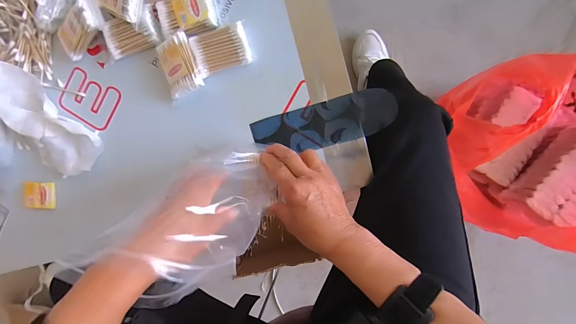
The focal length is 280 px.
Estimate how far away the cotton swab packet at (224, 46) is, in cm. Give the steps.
Edge pixels: (194, 58), (247, 40)
True size ≈ 7.6 cm
Size in pixels = √((247 − 194)² + (58 − 40)²) = 56 px
Depth = focal length × true size / size in pixels = 280 × 7.6 / 56 = 38.0 cm
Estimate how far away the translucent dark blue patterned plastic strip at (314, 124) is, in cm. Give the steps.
Edge pixels: (255, 142), (396, 101)
True size ≈ 20.0 cm
Size in pixels = √((396 − 255)² + (142 − 101)²) = 147 px
Depth = focal length × true size / size in pixels = 280 × 20.0 / 147 = 38.1 cm
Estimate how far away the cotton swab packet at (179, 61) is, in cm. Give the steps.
Edge pixels: (167, 38), (188, 94)
True size ≈ 8.2 cm
Size in pixels = √((188 − 167)² + (94 − 38)²) = 60 px
Depth = focal length × true size / size in pixels = 280 × 8.2 / 60 = 38.3 cm
